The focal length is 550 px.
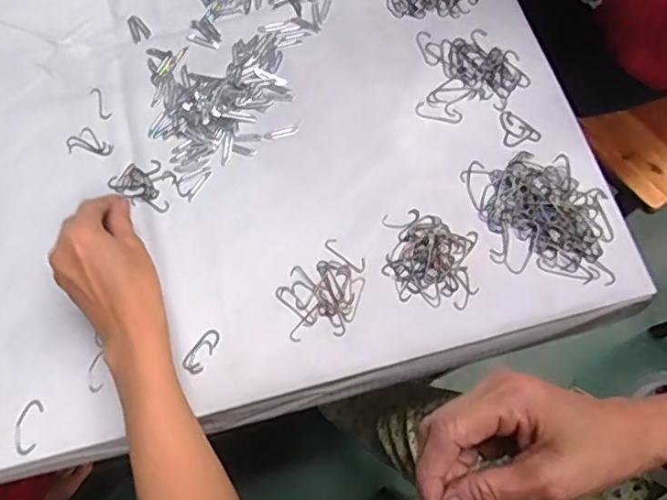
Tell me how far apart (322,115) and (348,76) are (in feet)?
0.18

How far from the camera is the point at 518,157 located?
1.738ft

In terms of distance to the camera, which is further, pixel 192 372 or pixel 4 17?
pixel 4 17

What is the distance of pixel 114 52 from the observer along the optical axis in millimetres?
552

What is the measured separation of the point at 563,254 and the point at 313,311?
0.740 feet

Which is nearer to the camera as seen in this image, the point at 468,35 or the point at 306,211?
the point at 306,211

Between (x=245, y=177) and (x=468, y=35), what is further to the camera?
(x=468, y=35)

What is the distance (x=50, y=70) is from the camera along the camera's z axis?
0.54 m

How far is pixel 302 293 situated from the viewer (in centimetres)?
47.8

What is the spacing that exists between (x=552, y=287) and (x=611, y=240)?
0.07 m

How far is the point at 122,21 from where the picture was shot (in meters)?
0.57

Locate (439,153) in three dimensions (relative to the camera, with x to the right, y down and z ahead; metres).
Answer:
(0.100, -0.092, 0.534)

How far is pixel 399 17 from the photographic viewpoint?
1.930 ft

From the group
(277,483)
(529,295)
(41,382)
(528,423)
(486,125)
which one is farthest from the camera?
(277,483)

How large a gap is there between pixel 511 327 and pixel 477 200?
0.12m

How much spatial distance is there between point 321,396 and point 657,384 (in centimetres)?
24.9

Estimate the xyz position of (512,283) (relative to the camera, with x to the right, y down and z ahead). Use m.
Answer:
(0.155, 0.029, 0.493)

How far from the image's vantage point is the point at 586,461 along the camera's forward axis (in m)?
0.28

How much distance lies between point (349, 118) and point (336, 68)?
5.9 cm

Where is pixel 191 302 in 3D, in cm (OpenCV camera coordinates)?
(-12.3, 4.6, 47.2)

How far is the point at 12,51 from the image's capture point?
547 mm

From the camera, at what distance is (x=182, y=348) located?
459 millimetres

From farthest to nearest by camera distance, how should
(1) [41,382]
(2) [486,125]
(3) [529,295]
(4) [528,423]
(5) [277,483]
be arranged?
1. (5) [277,483]
2. (2) [486,125]
3. (3) [529,295]
4. (1) [41,382]
5. (4) [528,423]
